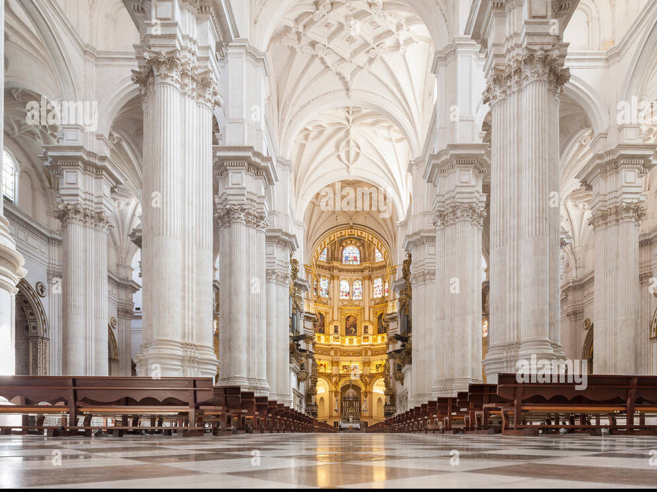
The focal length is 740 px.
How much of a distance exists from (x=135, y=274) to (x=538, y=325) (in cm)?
3210

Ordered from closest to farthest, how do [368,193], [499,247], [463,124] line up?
1. [499,247]
2. [463,124]
3. [368,193]

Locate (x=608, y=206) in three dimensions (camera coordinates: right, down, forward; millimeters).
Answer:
(8055, -1122, 20882)

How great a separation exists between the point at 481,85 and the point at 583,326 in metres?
16.1

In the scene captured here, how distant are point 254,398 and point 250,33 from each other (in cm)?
1405

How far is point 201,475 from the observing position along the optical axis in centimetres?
295

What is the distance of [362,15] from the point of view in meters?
31.7

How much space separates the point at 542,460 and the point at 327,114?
3895 cm

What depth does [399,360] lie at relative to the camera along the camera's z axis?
145ft

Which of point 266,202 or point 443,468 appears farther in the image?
point 266,202

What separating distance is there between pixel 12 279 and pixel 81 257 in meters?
12.3

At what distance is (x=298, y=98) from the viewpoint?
34.6 meters

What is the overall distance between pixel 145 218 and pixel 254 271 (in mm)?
10846

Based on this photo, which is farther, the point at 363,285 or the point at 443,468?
the point at 363,285

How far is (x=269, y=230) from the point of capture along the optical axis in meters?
31.3

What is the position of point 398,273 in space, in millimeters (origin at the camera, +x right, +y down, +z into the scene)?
(4552, 1798, 47597)

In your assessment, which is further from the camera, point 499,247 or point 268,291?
point 268,291

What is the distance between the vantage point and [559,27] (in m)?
13.8

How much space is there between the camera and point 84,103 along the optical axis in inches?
827

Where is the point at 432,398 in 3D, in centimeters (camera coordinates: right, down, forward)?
(349, 513, 2471)

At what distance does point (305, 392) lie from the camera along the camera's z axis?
54.0m

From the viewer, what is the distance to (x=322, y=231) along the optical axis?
206ft
